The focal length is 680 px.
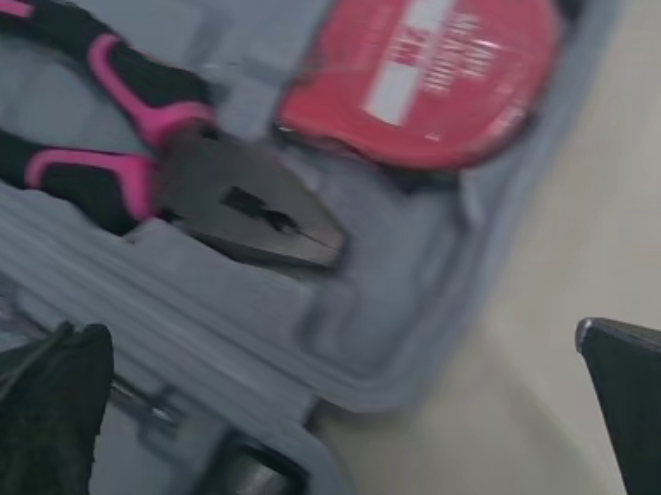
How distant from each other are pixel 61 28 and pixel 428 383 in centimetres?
15.7

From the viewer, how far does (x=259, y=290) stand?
16.9cm

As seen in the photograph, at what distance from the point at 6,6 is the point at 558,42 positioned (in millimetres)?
175

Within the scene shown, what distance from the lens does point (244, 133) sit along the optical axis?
0.617 ft

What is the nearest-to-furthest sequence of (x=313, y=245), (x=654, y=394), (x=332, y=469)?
1. (x=654, y=394)
2. (x=332, y=469)
3. (x=313, y=245)

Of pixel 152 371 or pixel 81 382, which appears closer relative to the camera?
pixel 81 382

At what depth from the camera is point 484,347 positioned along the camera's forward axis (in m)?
0.163

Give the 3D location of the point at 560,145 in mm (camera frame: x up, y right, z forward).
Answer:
(26, 59, 178)

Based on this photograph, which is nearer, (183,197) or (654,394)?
(654,394)

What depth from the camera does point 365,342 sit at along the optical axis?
0.162 metres

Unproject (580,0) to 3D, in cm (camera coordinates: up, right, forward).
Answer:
(6.0, 6.1, 16.8)

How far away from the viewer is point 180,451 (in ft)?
0.535

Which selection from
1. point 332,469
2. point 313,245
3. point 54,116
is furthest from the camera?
point 54,116

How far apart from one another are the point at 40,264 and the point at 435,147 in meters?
0.112

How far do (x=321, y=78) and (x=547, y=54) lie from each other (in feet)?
0.182

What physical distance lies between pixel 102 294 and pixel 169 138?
4.7 centimetres

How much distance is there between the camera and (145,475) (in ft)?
0.534

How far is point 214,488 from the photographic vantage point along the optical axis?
15.9 cm

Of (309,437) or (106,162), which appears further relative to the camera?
(106,162)

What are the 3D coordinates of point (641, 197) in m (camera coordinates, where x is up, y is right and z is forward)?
(0.012, 0.075, 0.167)

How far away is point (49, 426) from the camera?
0.238 ft

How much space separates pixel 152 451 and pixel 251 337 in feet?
0.124

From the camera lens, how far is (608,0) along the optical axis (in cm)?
16.8
